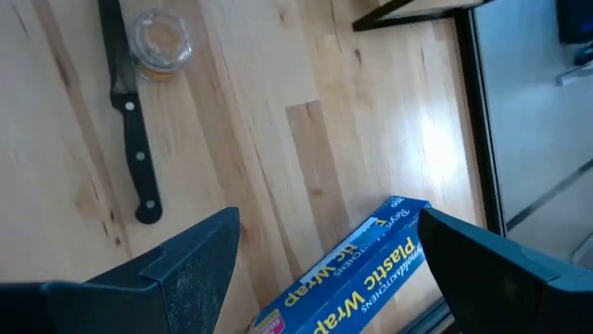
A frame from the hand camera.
Find the left/right offset of the spice jar near (161,43) relative to the tips of the gripper. Spell it out.
=> Left one hundred four millimetres.
Find the left/right offset of the knife near (120,60) relative to the tips of the gripper. Spell it out.
=> Left one hundred fifty-two millimetres.
Robot self-check: advance 200 millimetres in gripper direction; still short of the spice jar near (161,43)? Write 1 for yes and 0 for no.
=> 0
In the direction the gripper is pointing, how far off is the knife near (120,60)? Spell it out.
=> One hundred fifty-one millimetres.
